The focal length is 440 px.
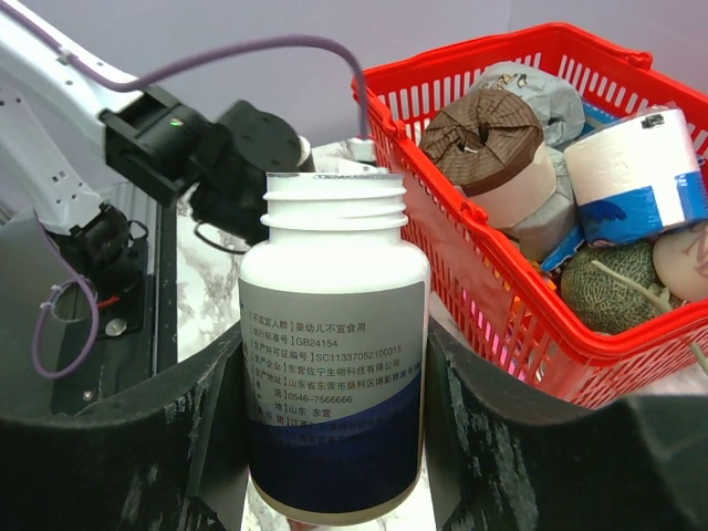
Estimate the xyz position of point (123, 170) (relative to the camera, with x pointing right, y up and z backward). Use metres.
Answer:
(-0.200, 0.083, -0.368)

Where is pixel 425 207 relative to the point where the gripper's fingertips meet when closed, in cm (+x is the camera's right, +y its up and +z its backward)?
(8.2, 8.6, -33.2)

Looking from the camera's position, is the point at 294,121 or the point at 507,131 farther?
the point at 294,121

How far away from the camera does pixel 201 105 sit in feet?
2.611

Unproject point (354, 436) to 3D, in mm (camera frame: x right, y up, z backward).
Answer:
(-1, -39, -101)

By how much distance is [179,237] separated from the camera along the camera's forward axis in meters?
0.738

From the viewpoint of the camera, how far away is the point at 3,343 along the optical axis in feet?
2.016

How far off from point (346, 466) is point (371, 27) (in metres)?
0.839

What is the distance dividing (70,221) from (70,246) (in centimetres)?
4.2

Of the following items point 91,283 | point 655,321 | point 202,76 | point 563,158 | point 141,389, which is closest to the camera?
point 141,389

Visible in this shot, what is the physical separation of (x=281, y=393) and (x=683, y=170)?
438 mm

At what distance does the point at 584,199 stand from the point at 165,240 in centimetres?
63.6

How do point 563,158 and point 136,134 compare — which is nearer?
point 136,134

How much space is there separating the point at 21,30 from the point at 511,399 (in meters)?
0.454

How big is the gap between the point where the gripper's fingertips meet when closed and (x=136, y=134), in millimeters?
296

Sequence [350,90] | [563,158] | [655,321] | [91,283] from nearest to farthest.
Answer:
1. [655,321]
2. [563,158]
3. [91,283]
4. [350,90]

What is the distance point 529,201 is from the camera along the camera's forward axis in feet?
1.477

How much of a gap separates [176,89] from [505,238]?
2.237 feet

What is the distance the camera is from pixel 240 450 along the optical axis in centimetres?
11.5

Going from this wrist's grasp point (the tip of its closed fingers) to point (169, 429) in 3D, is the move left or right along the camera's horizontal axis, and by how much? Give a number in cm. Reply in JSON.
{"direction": "left", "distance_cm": 2.5}

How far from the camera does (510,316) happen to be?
372 mm

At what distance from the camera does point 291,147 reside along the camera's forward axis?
0.344 metres

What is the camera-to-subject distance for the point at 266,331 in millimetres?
100

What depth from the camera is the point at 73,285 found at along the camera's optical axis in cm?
68.0

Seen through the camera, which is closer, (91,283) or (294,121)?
(91,283)

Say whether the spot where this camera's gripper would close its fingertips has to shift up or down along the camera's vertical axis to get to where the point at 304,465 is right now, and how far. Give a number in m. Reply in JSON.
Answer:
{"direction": "down", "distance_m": 0.028}

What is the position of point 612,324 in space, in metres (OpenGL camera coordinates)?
(0.276, -0.061, -0.465)
